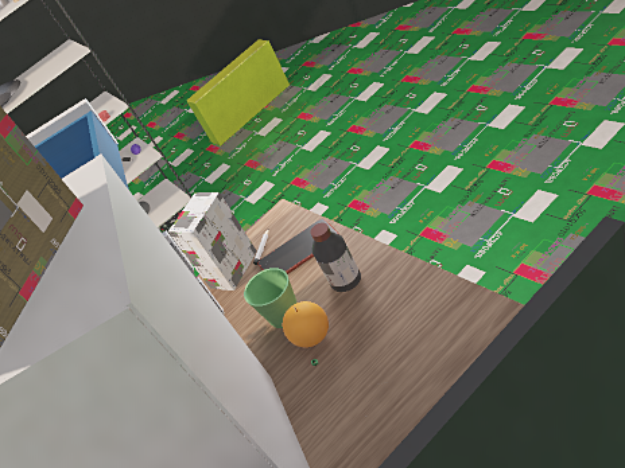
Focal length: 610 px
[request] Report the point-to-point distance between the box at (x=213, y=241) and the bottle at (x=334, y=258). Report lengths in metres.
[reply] 0.236 m.
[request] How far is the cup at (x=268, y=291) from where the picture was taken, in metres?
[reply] 1.047 m.
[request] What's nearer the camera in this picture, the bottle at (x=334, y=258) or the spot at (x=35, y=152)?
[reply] The spot at (x=35, y=152).
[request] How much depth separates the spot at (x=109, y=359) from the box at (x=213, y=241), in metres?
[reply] 0.612 m.
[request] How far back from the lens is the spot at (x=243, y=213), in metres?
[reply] 2.570 m.
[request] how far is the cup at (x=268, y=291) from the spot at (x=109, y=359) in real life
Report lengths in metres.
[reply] 0.579 m.
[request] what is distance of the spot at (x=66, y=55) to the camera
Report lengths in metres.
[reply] 2.007 m.
